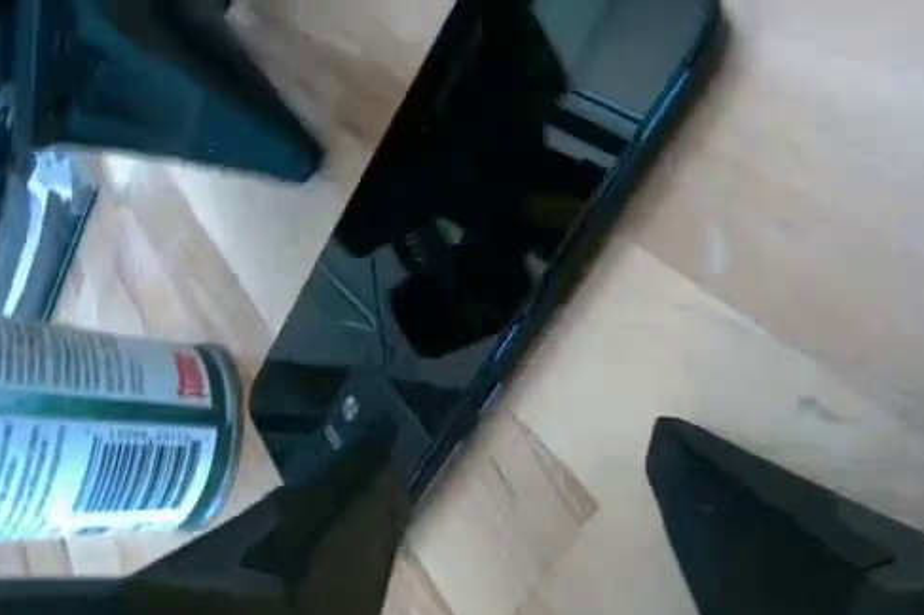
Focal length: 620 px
<question>Figure out the distance from the fingertips to the can.</question>
<answer>The straight-line distance between the gripper tips and the can is 13.8cm.</answer>
<question>Is the black phone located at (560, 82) higher or lower than the gripper's aim point in the wrist camera, and by what distance?</question>
<answer>Relative to where the jaws point in the wrist view, the black phone is 6.2cm up.</answer>
<question>How much reach is still needed along the approach axis to get level with the black phone?</question>
<answer>For the fingertips to be even with the black phone, the arm must advance 4.6cm.</answer>
